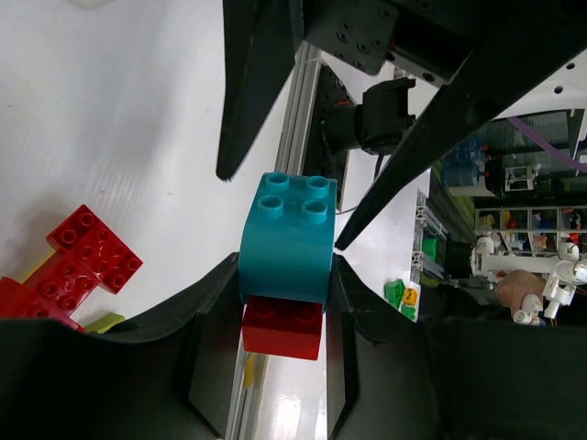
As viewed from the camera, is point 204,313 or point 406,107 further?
point 406,107

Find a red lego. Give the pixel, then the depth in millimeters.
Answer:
(282, 328), 138 millimeters

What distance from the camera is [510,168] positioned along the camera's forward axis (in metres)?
4.300

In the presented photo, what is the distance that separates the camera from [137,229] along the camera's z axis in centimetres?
30.8

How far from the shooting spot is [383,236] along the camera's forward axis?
747 millimetres

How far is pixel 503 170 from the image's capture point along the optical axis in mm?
4329

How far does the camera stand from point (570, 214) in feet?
17.226

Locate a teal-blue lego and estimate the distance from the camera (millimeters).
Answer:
(286, 240), 123 millimeters

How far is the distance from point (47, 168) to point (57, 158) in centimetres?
1.0

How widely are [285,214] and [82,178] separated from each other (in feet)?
0.702

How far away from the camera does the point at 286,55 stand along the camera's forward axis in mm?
152

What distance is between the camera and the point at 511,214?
18.538ft

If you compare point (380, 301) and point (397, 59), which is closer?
point (380, 301)

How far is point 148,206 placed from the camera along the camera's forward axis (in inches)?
12.48

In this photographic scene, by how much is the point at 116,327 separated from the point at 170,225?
0.898ft

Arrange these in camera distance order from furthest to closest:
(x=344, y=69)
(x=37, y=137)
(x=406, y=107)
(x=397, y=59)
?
(x=344, y=69) → (x=406, y=107) → (x=37, y=137) → (x=397, y=59)

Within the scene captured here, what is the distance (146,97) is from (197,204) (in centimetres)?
10.8

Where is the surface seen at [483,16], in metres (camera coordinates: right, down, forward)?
(0.056, -0.061, 0.105)

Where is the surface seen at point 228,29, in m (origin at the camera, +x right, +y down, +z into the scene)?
(-0.022, -0.067, 0.123)
